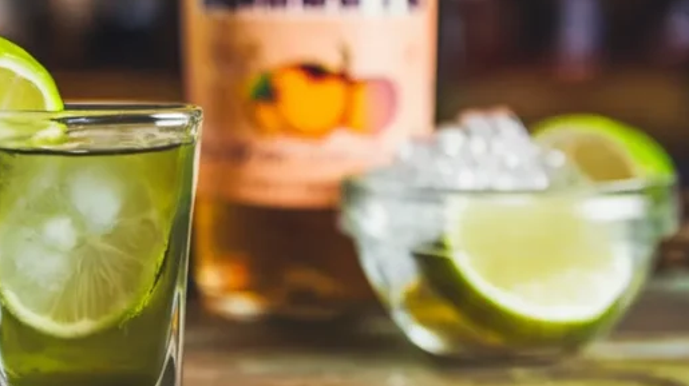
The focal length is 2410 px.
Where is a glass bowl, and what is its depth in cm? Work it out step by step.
Pixel: (509, 259)
Opposite edges: (363, 262), (653, 257)
Apparent size = √((653 − 363)² + (262 − 257)²) = 290 px
Actual size ≈ 7.1 cm
Depth = focal length × actual size / apparent size = 2410 × 7.1 / 290 = 59.0 cm
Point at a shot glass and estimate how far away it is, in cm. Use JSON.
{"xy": [83, 285], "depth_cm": 51.6}
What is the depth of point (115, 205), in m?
0.517
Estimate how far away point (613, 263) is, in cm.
59.1
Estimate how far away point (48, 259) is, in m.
0.517
